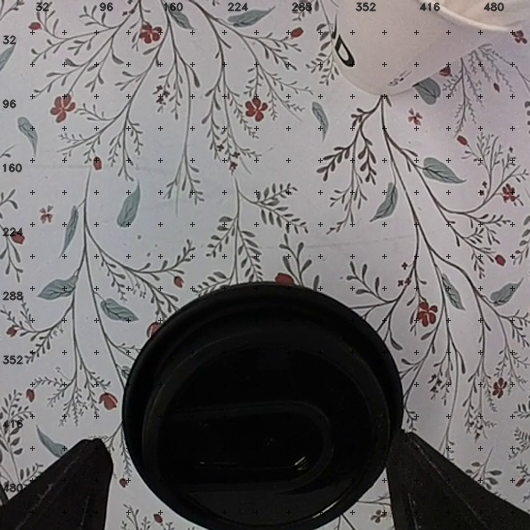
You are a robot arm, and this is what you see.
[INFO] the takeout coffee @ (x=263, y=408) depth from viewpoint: 97 millimeters
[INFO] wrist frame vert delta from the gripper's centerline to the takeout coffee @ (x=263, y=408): up 11 millimeters
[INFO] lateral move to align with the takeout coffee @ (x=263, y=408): right 4 millimeters
